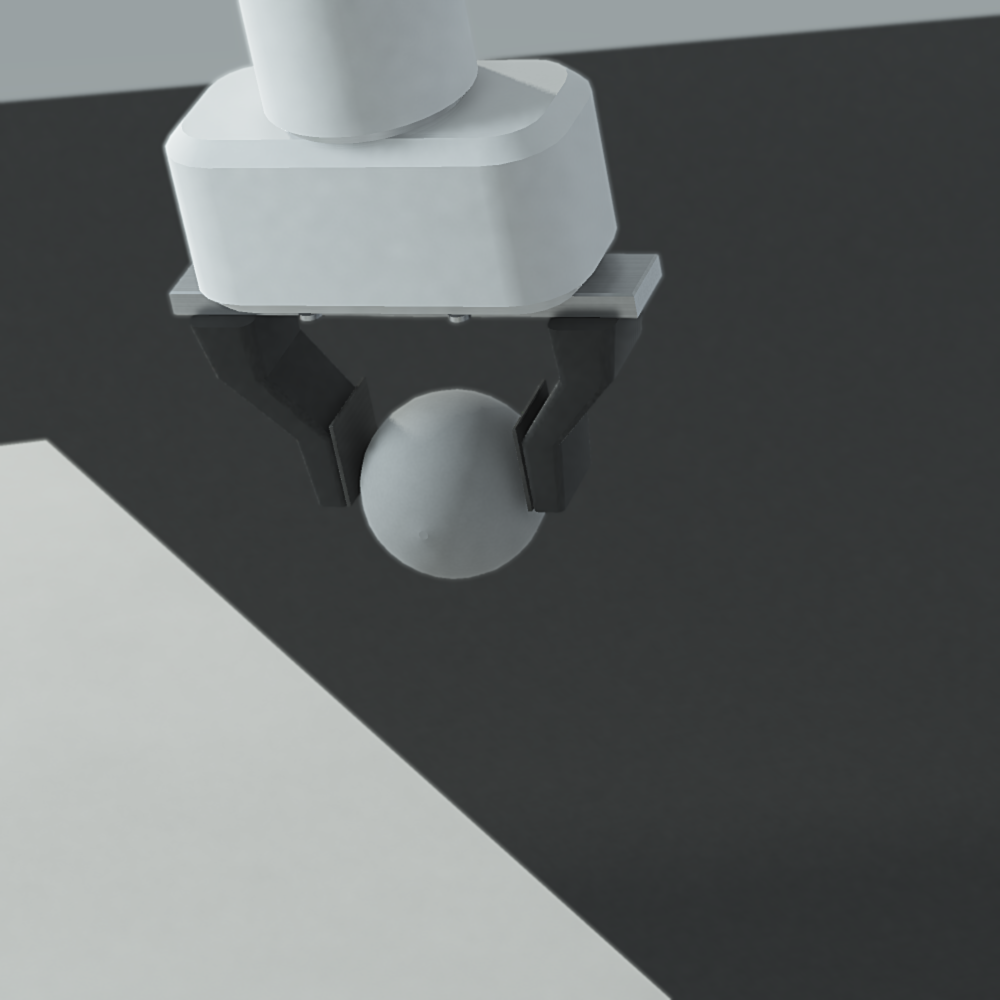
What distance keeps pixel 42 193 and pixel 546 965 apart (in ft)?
14.086

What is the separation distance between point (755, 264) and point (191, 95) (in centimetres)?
109.1

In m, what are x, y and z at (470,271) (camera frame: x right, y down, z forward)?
(-0.006, -0.047, 0.862)

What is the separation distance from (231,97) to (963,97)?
201.31 inches

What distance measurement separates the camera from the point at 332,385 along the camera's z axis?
922 millimetres

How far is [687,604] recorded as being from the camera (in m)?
3.985

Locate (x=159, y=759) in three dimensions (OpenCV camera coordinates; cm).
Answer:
(-10.1, 7.7, 124.9)

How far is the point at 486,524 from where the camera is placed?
904mm

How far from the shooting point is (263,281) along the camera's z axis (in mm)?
880

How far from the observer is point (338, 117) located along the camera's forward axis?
851 millimetres

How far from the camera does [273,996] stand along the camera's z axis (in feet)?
3.609

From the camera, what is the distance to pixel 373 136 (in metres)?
0.854

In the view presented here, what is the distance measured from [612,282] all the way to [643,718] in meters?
2.850

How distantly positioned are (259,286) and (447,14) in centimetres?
7.3

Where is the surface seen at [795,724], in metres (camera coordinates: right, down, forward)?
(0.261, 0.198, 3.706)

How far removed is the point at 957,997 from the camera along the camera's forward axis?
125.76 inches

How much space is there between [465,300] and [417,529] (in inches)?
2.44

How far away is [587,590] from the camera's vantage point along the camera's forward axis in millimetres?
4015
